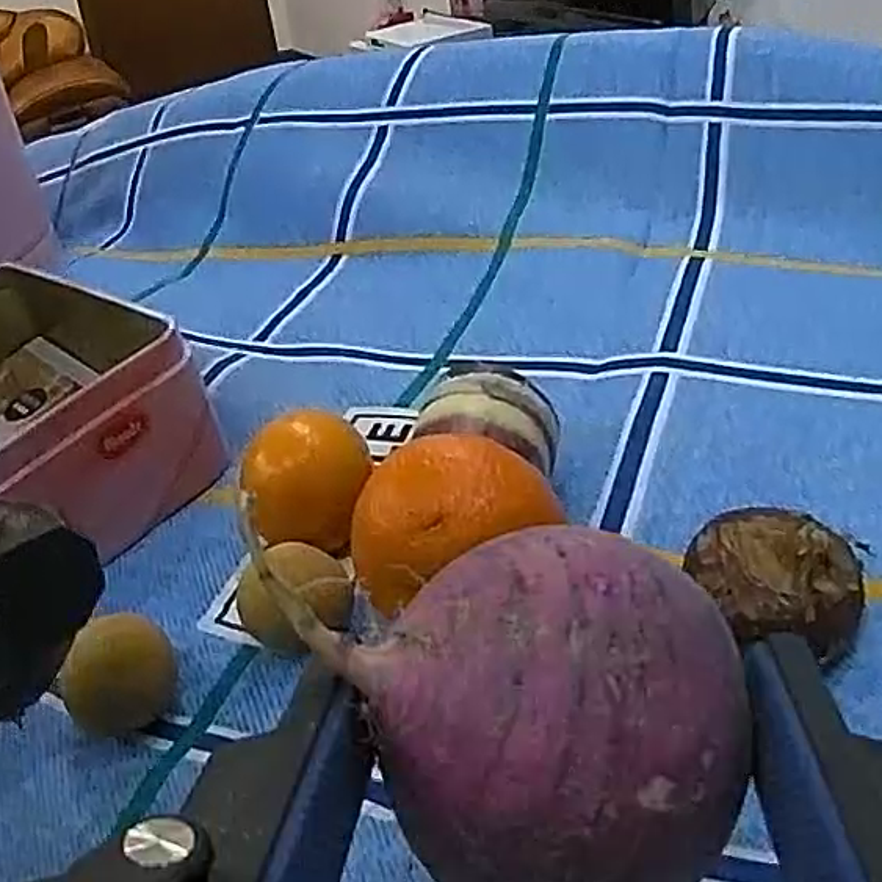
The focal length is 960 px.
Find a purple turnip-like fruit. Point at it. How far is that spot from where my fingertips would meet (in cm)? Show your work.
Where the fingertips would meet: pixel (562, 674), depth: about 12.9 cm
Purple turnip-like fruit: pixel (575, 733), depth: about 9.4 cm
Ahead = object depth - fingertip depth = 9.4 - 12.9 = -3.5 cm
Right of the fingertips: about 0.1 cm
Down from the fingertips: about -0.3 cm
Distance = sqrt(ahead^2 + right^2 + down^2) = sqrt((-3.5)^2 + 0.1^2 + (-0.3)^2) = 3.5 cm
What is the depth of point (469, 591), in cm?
10.8
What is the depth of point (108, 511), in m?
0.247
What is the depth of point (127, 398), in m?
0.247
